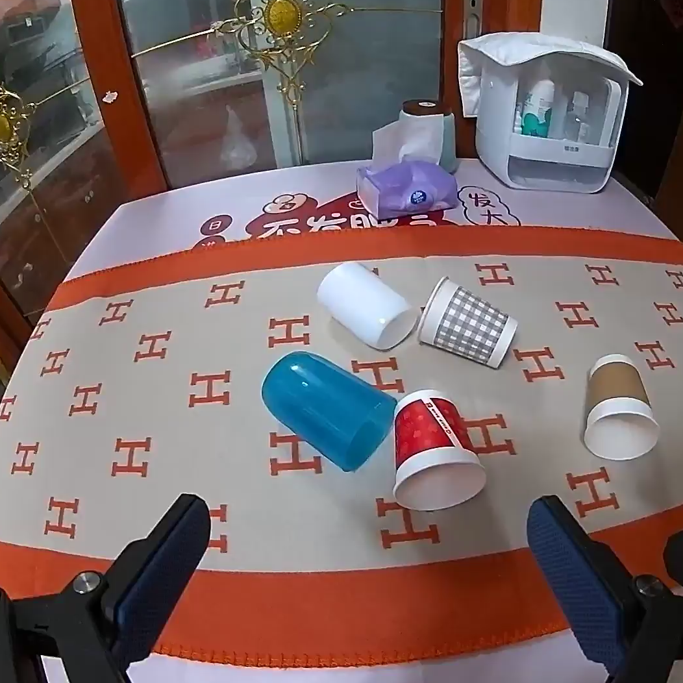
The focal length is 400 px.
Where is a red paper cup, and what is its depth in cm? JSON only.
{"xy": [434, 452], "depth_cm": 26.7}
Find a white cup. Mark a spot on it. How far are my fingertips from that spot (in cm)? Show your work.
Where the fingertips would meet: pixel (363, 493), depth ~ 13.1 cm
White cup: pixel (366, 304), depth ~ 37.6 cm
Ahead = object depth - fingertip depth = 37.6 - 13.1 = 24.5 cm
Right of the fingertips ~ 0.3 cm
Down from the fingertips ~ -11.5 cm
Straight-line distance = sqrt(ahead**2 + right**2 + down**2) = sqrt(24.5**2 + 0.3**2 + (-11.5)**2) = 27.1 cm
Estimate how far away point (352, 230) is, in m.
0.536
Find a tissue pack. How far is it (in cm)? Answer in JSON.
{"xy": [408, 193], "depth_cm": 52.8}
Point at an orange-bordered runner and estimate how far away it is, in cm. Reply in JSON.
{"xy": [301, 598], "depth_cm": 26.9}
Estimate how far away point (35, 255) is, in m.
1.028
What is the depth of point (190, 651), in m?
0.240
